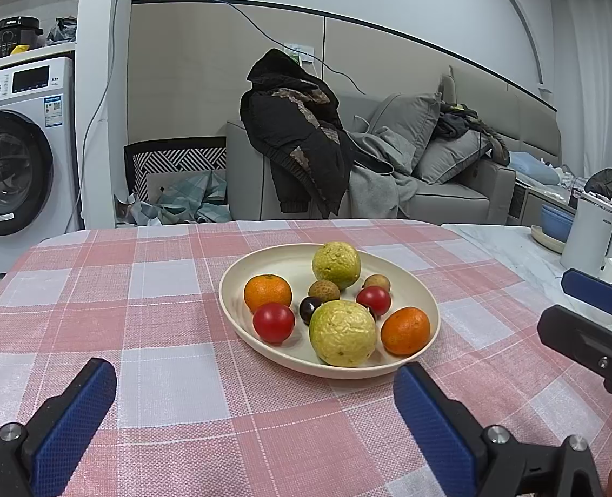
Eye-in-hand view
**Question:** distance pixel (x=50, y=406) and the pink-and-white checked tablecloth at (x=177, y=316)
Answer in centimeters. A rough figure will do.
**Answer:** 21

**Question:** Which is closer to where the photo was taken from, the pink-and-white checked tablecloth at (x=177, y=316) or pixel (x=332, y=259)?
**Answer:** pink-and-white checked tablecloth at (x=177, y=316)

**Question:** How far is pixel (x=212, y=260) from me, looking through this camera? Answer in centimeters. A rough figure will do.
**Answer:** 37

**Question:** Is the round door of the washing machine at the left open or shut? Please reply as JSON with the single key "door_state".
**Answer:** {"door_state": "shut"}

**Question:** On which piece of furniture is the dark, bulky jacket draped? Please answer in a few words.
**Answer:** On the grey sofa

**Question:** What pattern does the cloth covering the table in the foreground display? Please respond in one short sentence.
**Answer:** The cloth displays a pink-and-white checked pattern.

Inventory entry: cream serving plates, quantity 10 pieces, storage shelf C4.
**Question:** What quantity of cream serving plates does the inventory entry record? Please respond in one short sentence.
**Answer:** The inventory entry records a quantity of 10 pieces.

**Question:** What's the as-the-crow-flies distance from pixel (x=111, y=197) to pixel (x=212, y=260)? Answer in centimeters. A rough figure will do.
**Answer:** 88

